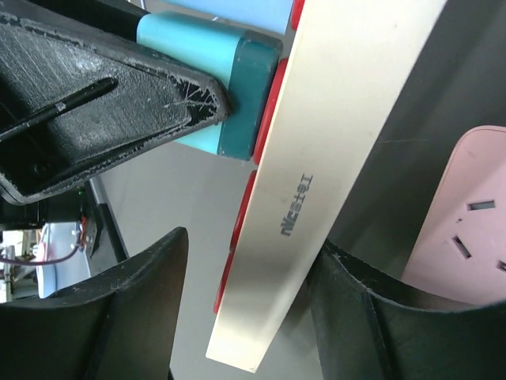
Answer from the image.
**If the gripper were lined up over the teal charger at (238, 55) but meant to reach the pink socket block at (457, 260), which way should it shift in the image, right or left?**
Right.

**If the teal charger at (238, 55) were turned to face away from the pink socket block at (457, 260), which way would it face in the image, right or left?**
Left.

